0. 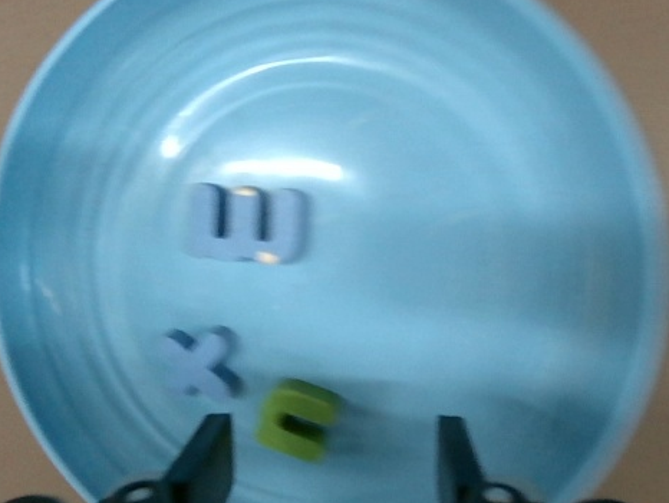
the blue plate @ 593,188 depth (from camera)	15.3 centimetres.
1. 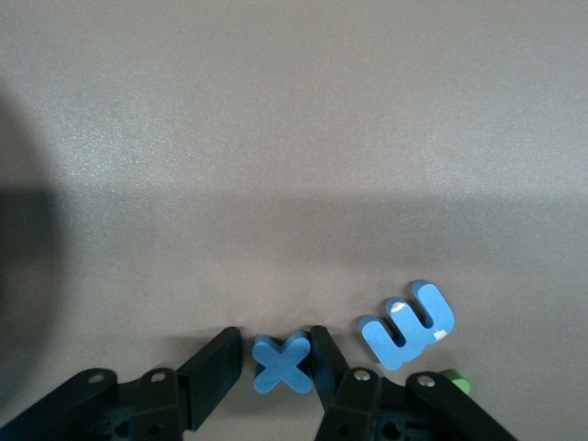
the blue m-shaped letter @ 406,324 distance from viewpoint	14.8 centimetres.
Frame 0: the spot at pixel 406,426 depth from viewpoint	18.3 centimetres.
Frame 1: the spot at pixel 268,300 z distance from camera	15.1 centimetres.
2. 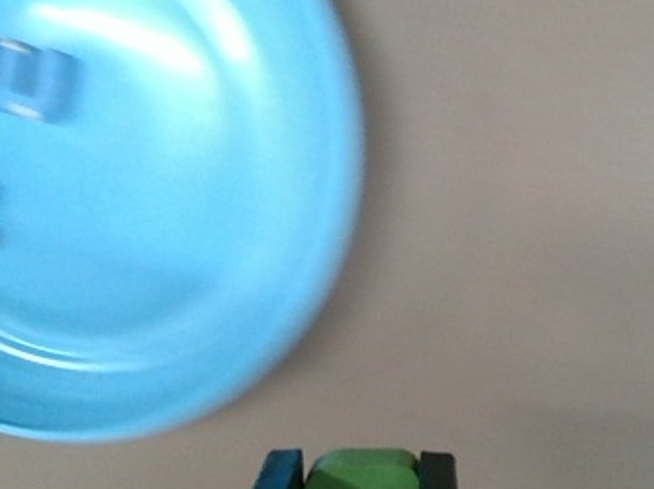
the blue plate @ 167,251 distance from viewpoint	26.7 centimetres.
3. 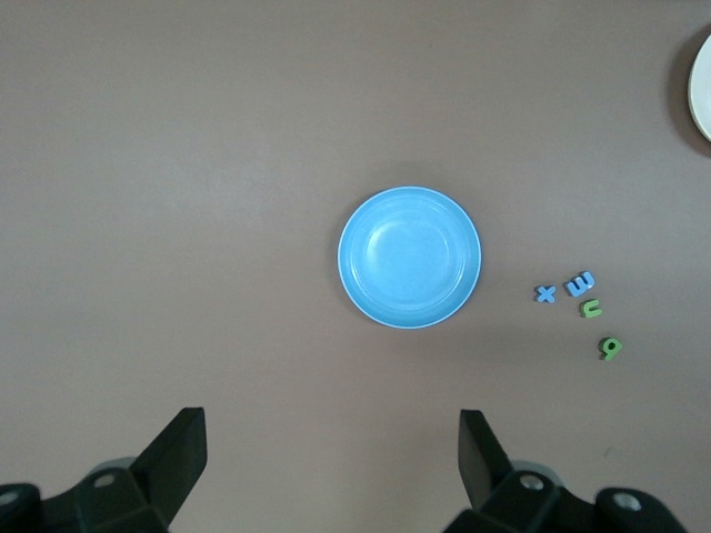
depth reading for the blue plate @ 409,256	62.2 centimetres.
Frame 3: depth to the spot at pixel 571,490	65.9 centimetres.
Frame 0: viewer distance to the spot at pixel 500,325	17.3 centimetres.
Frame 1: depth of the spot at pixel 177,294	14.9 centimetres.
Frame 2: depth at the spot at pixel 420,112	25.0 centimetres.
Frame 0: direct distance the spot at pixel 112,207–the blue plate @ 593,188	15.1 centimetres.
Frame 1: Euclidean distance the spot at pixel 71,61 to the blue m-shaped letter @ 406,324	17.2 centimetres.
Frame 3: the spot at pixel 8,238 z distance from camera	63.6 centimetres.
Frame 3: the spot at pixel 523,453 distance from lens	65.4 centimetres.
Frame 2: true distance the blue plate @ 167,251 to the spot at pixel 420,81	10.3 centimetres.
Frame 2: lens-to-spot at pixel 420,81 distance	24.9 centimetres.
